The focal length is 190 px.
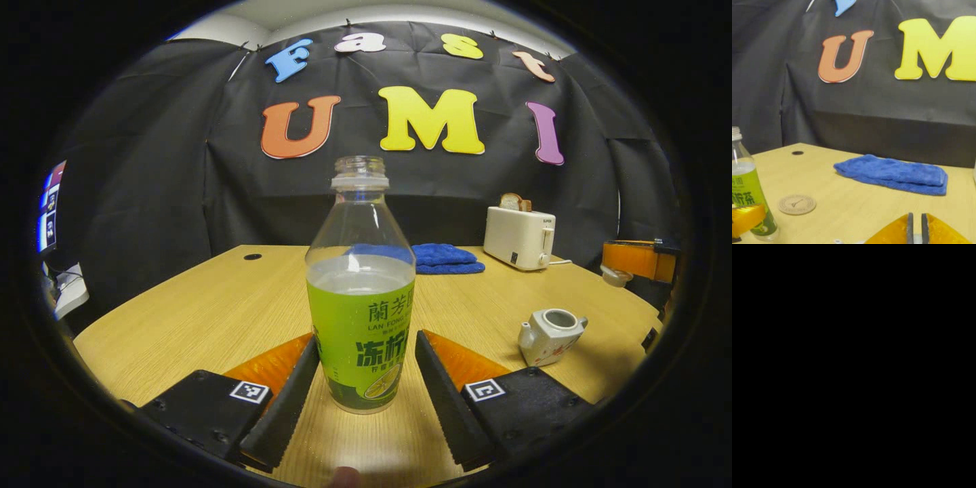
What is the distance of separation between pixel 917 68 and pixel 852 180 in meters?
0.498

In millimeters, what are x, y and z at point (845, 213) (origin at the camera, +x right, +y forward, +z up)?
(-33, 355, -214)

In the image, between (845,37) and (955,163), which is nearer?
(955,163)

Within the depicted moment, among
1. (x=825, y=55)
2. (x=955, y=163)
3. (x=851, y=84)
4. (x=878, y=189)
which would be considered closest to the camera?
(x=878, y=189)

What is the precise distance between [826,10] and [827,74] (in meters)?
0.537

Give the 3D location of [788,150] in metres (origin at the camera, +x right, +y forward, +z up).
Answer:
(-0.332, 0.864, -0.148)

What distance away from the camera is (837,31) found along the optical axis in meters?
0.923

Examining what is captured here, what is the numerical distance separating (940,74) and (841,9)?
78.8 cm

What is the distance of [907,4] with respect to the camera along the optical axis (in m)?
0.665

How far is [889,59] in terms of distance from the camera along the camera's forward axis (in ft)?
2.352

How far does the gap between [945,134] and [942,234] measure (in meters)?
0.556

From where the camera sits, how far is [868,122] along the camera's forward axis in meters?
0.765

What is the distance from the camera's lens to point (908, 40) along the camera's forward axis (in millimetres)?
664

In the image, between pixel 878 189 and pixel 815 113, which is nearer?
pixel 878 189

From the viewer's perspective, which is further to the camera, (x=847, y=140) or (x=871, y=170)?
(x=847, y=140)

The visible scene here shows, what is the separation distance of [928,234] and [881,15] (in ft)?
3.081

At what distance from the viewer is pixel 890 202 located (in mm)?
392

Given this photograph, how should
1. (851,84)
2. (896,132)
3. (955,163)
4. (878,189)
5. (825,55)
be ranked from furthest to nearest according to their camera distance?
1. (825,55)
2. (851,84)
3. (896,132)
4. (955,163)
5. (878,189)

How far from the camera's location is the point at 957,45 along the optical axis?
1.758 ft

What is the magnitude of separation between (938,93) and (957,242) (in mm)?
600

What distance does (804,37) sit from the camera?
3.525ft

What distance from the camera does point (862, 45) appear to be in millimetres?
810

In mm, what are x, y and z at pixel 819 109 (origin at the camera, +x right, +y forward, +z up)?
(-180, 943, 73)
